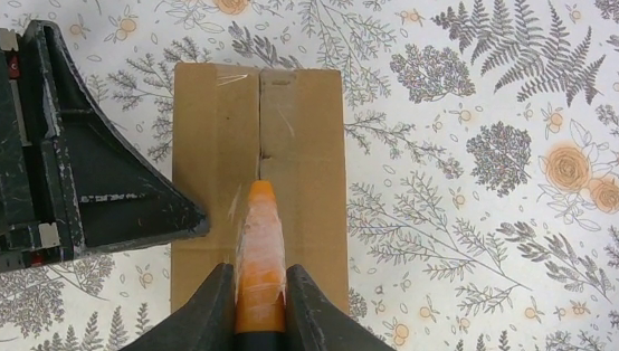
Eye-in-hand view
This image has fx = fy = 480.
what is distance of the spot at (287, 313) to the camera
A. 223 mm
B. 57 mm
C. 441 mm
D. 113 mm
D
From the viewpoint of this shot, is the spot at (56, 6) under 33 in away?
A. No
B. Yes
B
